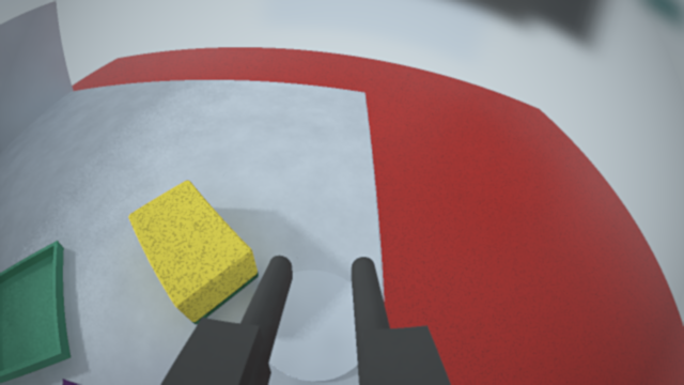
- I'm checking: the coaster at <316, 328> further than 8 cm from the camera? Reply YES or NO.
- YES
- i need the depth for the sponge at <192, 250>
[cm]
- 16.5 cm
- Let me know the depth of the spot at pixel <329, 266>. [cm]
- 22.0 cm
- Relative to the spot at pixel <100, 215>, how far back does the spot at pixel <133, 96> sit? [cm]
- 21.1 cm
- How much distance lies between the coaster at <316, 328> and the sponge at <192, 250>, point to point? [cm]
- 10.9 cm
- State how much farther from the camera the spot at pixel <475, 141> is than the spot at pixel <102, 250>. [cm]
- 206.4 cm
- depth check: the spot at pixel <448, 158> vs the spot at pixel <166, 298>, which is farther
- the spot at pixel <448, 158>
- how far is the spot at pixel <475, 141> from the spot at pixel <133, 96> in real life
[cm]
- 254.6 cm
